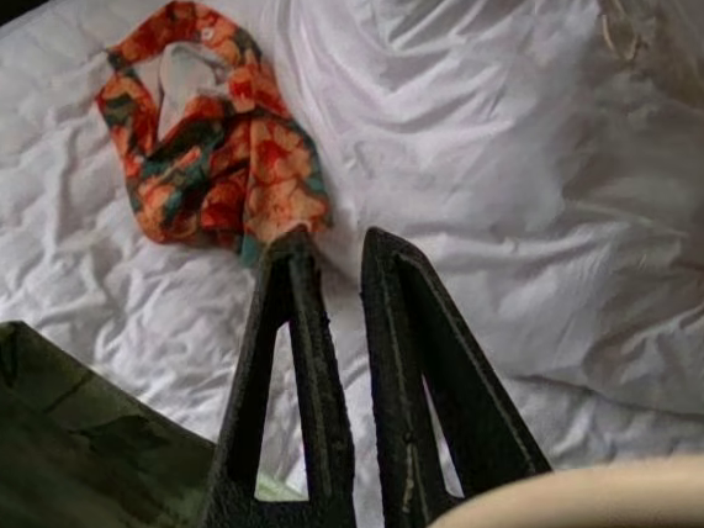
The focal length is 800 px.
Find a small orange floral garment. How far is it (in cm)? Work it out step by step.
Pixel: (215, 149)
Edges: (123, 172), (281, 100)
Span in pixels = sqrt((281 - 123)^2 + (172 - 100)^2) = 174 px
Actual span ≈ 22.2 cm
Distance = focal length * actual span / span in pixels = 800 * 22.2 / 174 = 102.1 cm
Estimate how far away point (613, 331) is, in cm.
93.0
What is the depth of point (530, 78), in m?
0.869
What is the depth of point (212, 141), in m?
0.954
